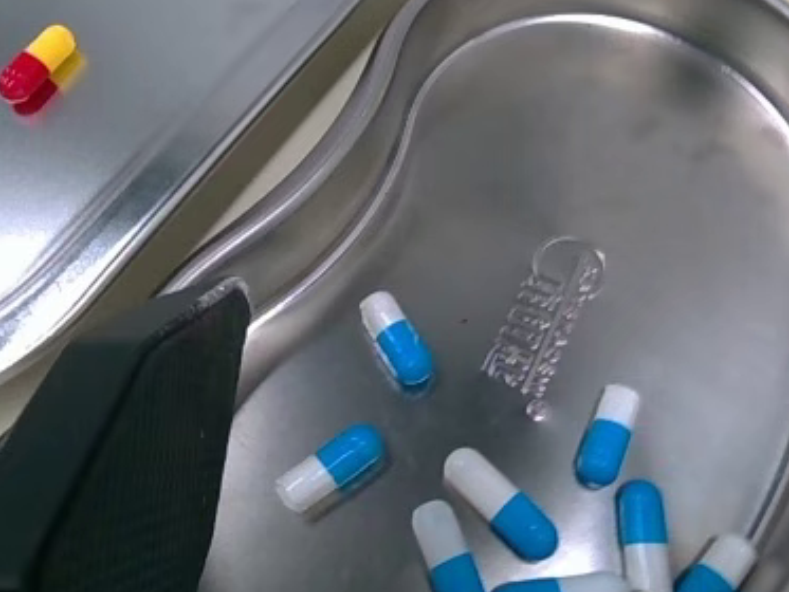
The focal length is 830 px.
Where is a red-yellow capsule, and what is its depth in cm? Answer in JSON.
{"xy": [26, 77], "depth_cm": 18.2}
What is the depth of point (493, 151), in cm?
18.4
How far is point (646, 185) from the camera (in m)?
0.183
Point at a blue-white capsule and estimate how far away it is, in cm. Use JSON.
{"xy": [400, 347], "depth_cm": 15.8}
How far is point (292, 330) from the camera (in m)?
0.160
